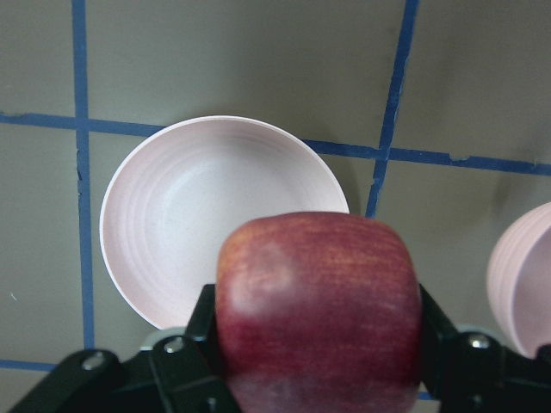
the spot at <382, 218> camera distance ... 34 centimeters.
the spot at <430, 311> range from camera ... 13 centimeters.
viewer distance to the spot at <361, 379> ... 12 centimeters.
distance from camera to the spot at <275, 72> ... 31 centimeters.
